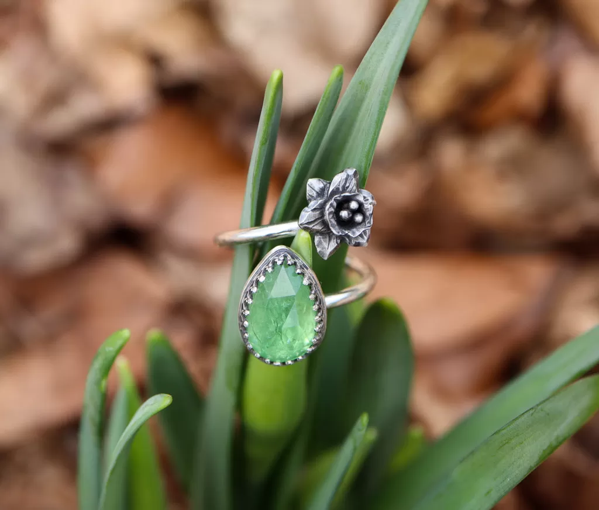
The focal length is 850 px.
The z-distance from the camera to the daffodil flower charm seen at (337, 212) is 0.101 m.
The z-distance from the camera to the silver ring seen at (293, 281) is 0.104 m.
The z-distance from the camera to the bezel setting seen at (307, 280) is 0.104 m.
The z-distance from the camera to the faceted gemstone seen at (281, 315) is 0.107 m.
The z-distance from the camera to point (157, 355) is 0.126 m.
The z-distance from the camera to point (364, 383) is 0.130 m.
